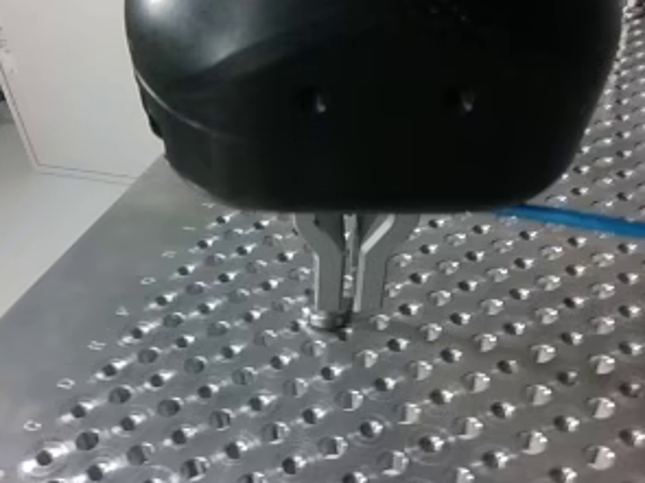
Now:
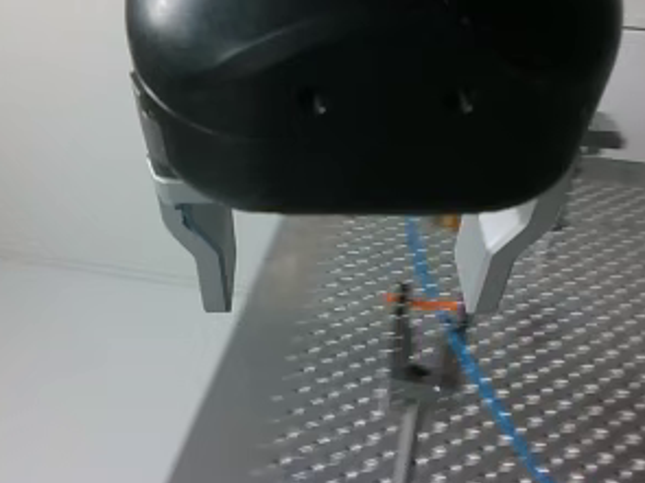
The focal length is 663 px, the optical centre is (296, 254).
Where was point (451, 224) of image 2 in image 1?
hidden
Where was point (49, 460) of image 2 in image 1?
hidden
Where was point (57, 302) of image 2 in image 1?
hidden
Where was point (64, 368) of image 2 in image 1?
hidden
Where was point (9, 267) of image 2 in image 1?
[83, 187]
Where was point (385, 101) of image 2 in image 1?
on the gripper
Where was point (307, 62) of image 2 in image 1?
on the gripper
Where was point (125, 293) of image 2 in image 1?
hidden
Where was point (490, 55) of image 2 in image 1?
on the gripper
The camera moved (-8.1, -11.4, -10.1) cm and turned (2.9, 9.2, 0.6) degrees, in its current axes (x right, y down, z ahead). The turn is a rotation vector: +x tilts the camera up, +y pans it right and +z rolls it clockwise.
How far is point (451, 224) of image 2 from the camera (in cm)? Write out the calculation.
Match in image 1: hidden, so can't triangulate
Estimated depth ≈ 62.1 cm
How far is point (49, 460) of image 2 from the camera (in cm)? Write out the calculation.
Match in image 1: hidden, so can't triangulate
Estimated depth ≈ 122.9 cm
